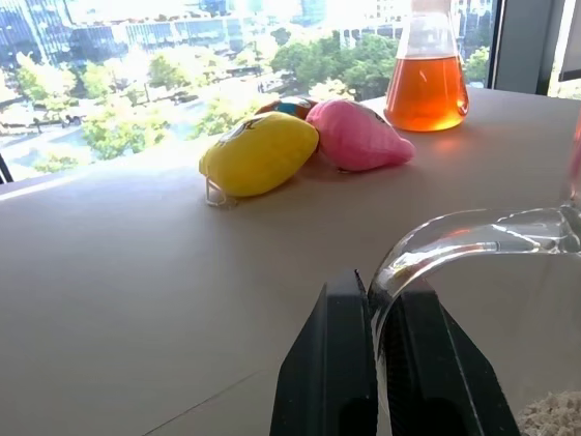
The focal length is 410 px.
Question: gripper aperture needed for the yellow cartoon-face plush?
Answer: 6.0 cm, roughly.

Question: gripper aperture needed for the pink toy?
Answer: 8.4 cm, roughly.

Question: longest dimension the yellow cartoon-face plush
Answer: I'd guess 8.7 cm.

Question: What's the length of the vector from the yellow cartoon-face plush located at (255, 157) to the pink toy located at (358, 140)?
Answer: I get 9.6 cm.

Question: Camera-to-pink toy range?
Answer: Estimated at 36.4 cm.

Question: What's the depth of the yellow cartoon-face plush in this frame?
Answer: The depth is 32.7 cm.

